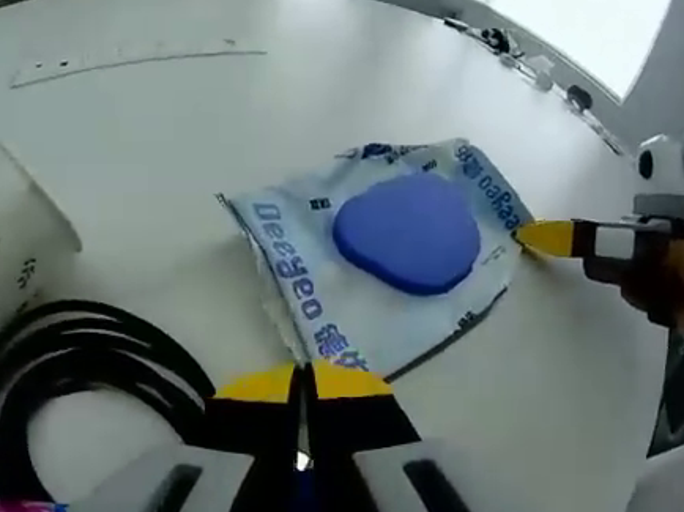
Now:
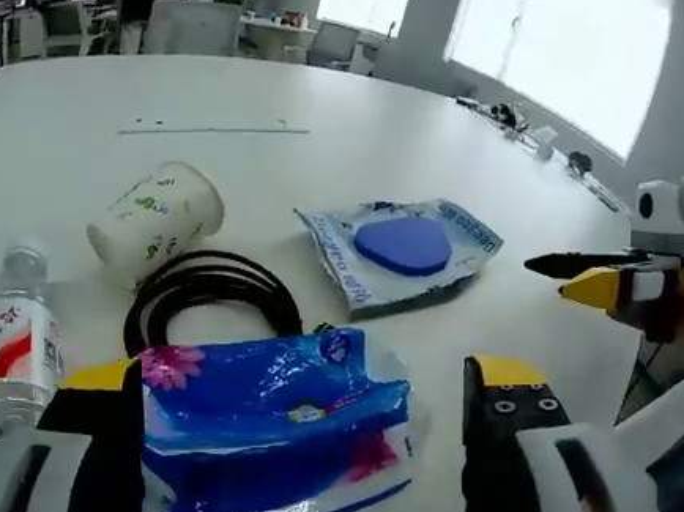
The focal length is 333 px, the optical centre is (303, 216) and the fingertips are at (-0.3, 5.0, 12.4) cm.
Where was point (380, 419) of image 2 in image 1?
out of view
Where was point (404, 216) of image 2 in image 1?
[407, 173]
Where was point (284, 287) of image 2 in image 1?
[183, 351]
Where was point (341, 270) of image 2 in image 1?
[310, 319]
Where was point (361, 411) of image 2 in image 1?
out of view
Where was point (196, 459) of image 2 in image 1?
out of view
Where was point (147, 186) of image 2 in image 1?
out of view
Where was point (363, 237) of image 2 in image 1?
[346, 224]
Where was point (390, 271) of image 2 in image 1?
[393, 290]
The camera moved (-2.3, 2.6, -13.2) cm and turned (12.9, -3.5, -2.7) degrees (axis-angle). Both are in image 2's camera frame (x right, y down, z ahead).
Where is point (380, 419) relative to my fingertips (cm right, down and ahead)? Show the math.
Same point in image 1: out of view, so can't triangulate
Depth ~ 13.0 cm
Right of the camera ~ 3.6 cm
Down from the camera ~ 9.4 cm
From the fingertips = (right, down, depth) - fingertips = (3.6, 9.4, 13.0) - (-0.3, 5.0, 12.4) = (3.9, 4.4, 0.6) cm
Is that point where the fingertips would close? no
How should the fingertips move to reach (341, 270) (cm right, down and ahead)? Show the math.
Same point in image 1: (310, 319)
Lens distortion: small
With the camera's turn undone = (310, 319) rotated by (-12.9, 3.5, 2.7) degrees = (325, 410)
Disparity in y = 410 - 270 = 140 px
Pixels from centre = 410 - 216 = 194 px
Depth = (focal length * move down - pixels from centre * move ahead) / disparity = (333 * 2.6 - 194 * (-13.2)) / 140 = (865.8 - (-2560.8)) / 140 = 3426.6 / 140 = 24.5 cm
Right of the camera = (x - centre x) * depth / focal length = (341 - 303) * 24.5 / 333 = 2.8 cm
Down from the camera = (y - centre y) * depth / focal length = (270 - 216) * 24.5 / 333 = 4.0 cm
From the fingertips = (right, down, depth) - fingertips = (2.8, 4.0, 24.5) - (-0.3, 5.0, 12.4) = (3.1, -1.0, 12.1) cm
Is that point where the fingertips would close? no
